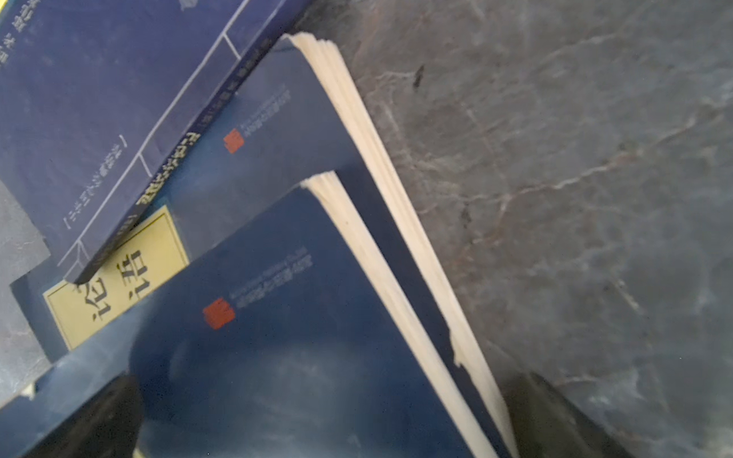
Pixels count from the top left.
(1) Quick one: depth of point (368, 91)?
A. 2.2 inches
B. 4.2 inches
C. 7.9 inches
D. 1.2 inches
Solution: B.
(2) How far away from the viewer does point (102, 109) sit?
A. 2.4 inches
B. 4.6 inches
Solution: B.
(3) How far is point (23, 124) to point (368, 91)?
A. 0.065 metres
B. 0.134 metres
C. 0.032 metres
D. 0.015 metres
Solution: B.
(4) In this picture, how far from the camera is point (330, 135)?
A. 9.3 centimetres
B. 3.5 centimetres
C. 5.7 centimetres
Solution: A.
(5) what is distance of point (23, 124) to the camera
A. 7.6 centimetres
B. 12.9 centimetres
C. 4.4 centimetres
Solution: B.
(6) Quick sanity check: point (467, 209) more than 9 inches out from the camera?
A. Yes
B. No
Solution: B.
